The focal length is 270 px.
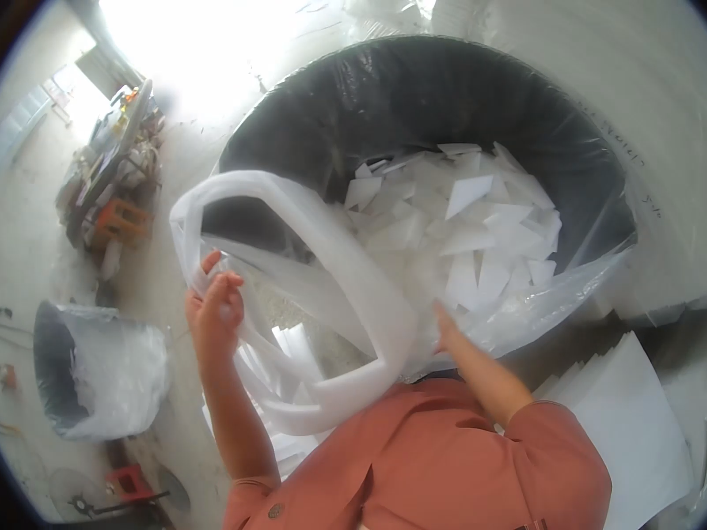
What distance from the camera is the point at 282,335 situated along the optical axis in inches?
49.39

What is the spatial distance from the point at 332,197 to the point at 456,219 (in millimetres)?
526

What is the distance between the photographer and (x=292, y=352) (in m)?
1.16

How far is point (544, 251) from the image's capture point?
0.72 meters

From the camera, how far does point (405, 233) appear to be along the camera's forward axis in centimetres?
94.0

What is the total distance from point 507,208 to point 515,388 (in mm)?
587

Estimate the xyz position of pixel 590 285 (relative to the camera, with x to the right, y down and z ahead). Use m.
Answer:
(0.558, 0.049, 0.457)

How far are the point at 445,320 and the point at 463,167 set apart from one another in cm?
60.6

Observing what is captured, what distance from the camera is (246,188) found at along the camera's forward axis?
0.47 m

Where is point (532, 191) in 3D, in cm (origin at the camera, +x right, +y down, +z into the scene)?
(59.3, -24.8, 74.0)

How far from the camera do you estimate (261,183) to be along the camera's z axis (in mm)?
499

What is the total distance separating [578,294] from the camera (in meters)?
0.48

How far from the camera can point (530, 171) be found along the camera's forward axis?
749mm

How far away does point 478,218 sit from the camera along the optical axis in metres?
0.79

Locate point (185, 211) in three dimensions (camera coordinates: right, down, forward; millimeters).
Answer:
(-277, -87, 380)
